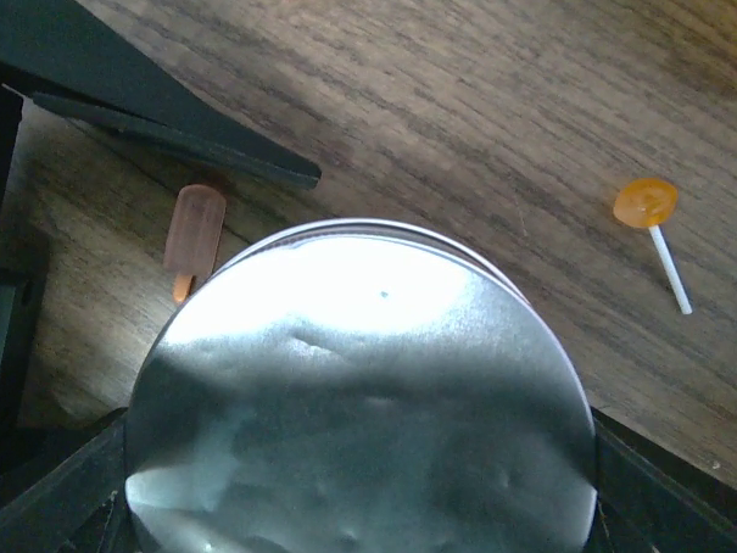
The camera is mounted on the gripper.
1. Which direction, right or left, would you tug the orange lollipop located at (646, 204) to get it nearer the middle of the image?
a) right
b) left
b
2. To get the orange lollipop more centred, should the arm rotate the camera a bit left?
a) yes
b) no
b
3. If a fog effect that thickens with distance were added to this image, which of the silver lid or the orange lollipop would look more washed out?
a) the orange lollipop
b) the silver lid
a
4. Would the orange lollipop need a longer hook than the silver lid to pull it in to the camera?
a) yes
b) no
a
